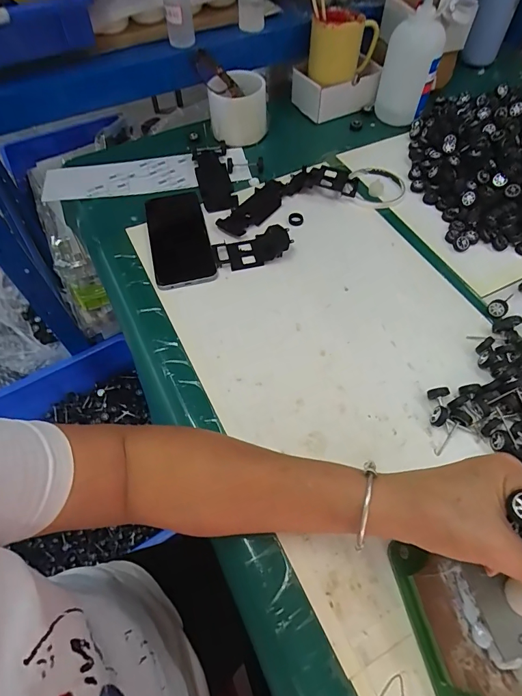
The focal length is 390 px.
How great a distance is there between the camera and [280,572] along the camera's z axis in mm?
318

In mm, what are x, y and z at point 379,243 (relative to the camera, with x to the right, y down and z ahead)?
(154, -135, 512)

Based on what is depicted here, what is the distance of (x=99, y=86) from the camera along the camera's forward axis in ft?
1.82

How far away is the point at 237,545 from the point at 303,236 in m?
0.36

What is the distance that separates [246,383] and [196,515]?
5.73 inches

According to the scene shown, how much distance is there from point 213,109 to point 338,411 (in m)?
0.47

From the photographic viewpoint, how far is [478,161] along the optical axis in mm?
527

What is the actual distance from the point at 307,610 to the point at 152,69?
0.65m

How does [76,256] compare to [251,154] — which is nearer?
[251,154]

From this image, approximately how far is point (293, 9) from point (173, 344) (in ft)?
1.91

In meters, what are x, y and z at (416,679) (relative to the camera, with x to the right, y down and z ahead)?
(0.111, 0.237, 0.283)

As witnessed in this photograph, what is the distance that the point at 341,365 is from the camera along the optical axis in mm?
420

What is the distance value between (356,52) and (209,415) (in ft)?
1.98

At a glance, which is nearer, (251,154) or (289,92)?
(251,154)

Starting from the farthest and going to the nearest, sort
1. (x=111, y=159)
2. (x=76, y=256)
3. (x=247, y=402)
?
(x=76, y=256) → (x=111, y=159) → (x=247, y=402)

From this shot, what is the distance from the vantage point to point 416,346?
429mm

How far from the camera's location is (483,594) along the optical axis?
0.898ft

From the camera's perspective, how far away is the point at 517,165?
19.94 inches

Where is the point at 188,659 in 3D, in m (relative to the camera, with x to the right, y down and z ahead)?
(-0.075, 0.321, 0.406)

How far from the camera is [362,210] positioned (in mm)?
545

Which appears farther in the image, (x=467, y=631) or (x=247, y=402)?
(x=247, y=402)

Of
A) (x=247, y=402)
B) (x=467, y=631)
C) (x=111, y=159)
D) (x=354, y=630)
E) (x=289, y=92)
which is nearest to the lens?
(x=467, y=631)

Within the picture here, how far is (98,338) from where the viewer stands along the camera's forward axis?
3.261ft
